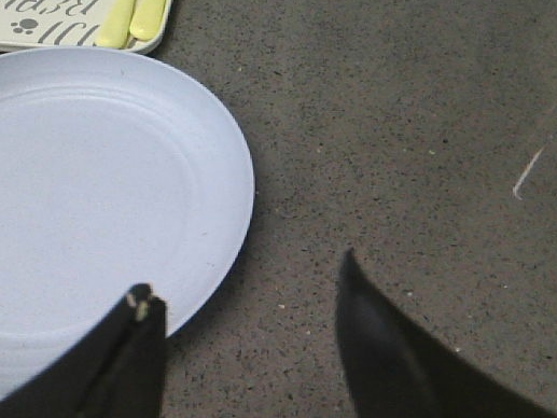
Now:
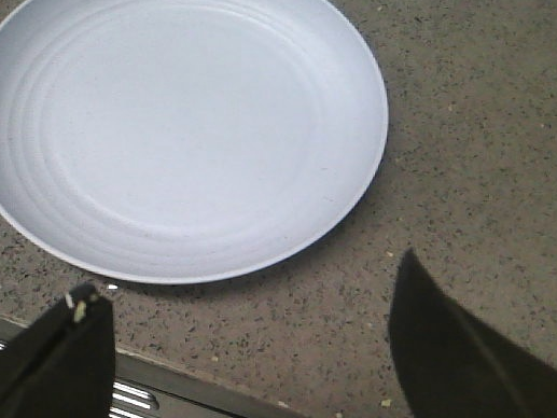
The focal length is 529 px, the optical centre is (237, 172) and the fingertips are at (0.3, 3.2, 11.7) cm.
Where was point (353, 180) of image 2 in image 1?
[230, 241]
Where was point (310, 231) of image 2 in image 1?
[194, 301]
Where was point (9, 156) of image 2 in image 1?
out of view
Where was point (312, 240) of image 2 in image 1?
[195, 311]
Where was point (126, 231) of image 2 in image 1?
[1, 346]
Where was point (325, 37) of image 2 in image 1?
[187, 105]
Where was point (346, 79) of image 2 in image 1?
[213, 142]
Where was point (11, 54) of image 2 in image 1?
out of view
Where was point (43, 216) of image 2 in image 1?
out of view
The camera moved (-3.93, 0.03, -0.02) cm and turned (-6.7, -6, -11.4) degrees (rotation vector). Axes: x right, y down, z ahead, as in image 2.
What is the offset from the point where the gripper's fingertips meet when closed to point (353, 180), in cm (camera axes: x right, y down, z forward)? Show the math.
Match in image 1: (230, 241)
Lens distortion: small
Without the rotation = (230, 241) rotated by (6.7, 6, 11.4) degrees = (278, 182)
Shift in x = 278 - 353 = -75 px
Pixels from centre = 278 - 237 = 41 px
Depth = (focal length * move right - pixels from centre * move ahead) / shift = (529 * (-3.93) - 41 * (-0.02)) / (-75) = (-2078.97 - (-0.82)) / (-75) = -2078.15 / (-75) = 27.7 cm
Right of the camera = (x - centre x) * depth / focal length = (353 - 237) * 27.7 / 529 = 6.1 cm
Down from the camera = (y - centre y) * depth / focal length = (180 - 172) * 27.7 / 529 = 0.4 cm
From the fingertips = (right, down, depth) - fingertips = (6.1, 0.4, 27.7) - (0.3, 3.2, 11.7) = (5.8, -2.8, 16.0) cm
Between the fingers? no
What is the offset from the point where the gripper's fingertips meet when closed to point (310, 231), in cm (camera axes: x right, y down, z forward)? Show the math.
Match in image 1: (194, 301)
Lens distortion: small
Without the rotation = (194, 301) rotated by (6.7, 6, 11.4) degrees = (232, 232)
Shift in x = 232 - 310 = -78 px
Pixels from centre = 232 - 237 = -5 px
Depth = (focal length * move right - pixels from centre * move ahead) / shift = (529 * (-3.93) - (-5) * (-0.02)) / (-78) = (-2078.97 - 0.1) / (-78) = -2079.07 / (-78) = 26.7 cm
Right of the camera = (x - centre x) * depth / focal length = (310 - 237) * 26.7 / 529 = 3.7 cm
Down from the camera = (y - centre y) * depth / focal length = (231 - 172) * 26.7 / 529 = 3.0 cm
From the fingertips = (right, down, depth) - fingertips = (3.7, 3.0, 26.7) - (0.3, 3.2, 11.7) = (3.4, -0.2, 15.0) cm
Between the fingers? no
